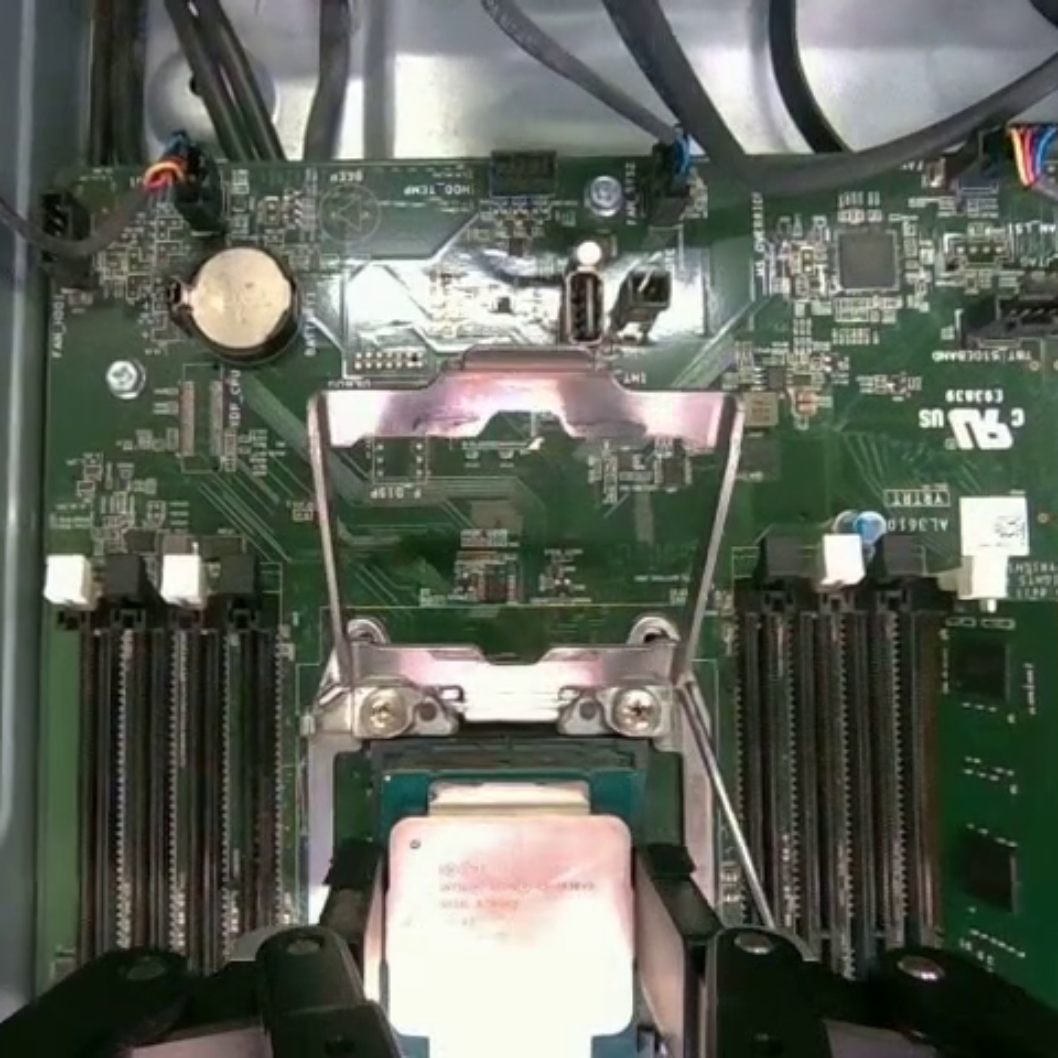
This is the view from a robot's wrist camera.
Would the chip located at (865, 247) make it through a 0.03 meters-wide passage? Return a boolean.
true
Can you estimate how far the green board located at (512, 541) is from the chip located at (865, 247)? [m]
0.09
